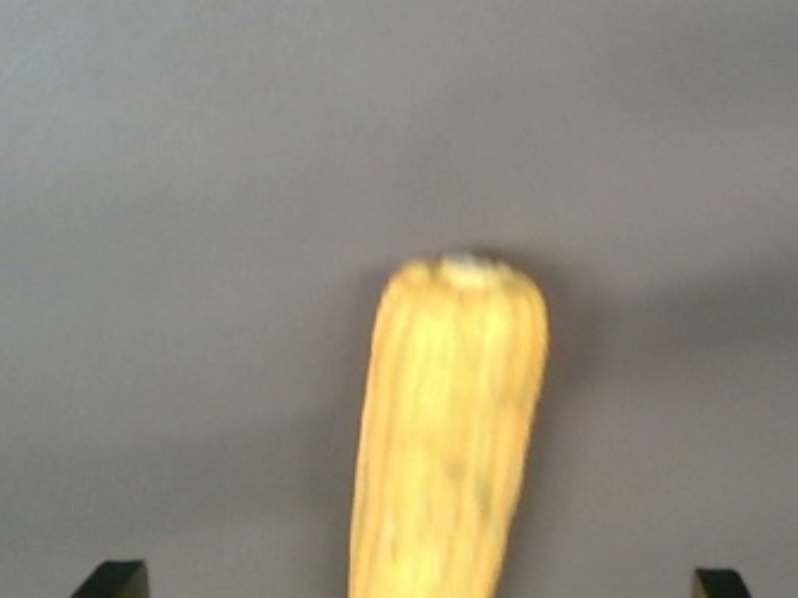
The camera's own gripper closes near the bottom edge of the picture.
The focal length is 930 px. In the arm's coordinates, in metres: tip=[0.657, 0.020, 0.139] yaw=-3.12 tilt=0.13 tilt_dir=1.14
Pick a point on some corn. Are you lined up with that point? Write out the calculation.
Corn: pixel (460, 334)
Spot straight below the gripper: (467, 387)
Error right in the picture ≈ -0.002 m
Error up in the picture ≈ 0.015 m
Picture right, in the arm's axes = (cos(yaw), sin(yaw)) = (cos(-3.12), sin(-3.12)) = (-1.000, -0.022)
Picture up, in the arm's axes = (-sin(yaw), cos(yaw)) = (0.022, -1.000)
Move = error right * picture right + error up * picture up = -0.002 * (-1.000, -0.022) + 0.015 * (0.022, -1.000) = (0.002, -0.015) m
New position = tip + move = (0.657, 0.020) + (0.002, -0.015) = (0.659, 0.005) m
Distance to move = sqrt(0.002^2 + (-0.015)^2) = 0.015 m
Lined up (within 0.02 m)? 0.015 < 0.02, so yes
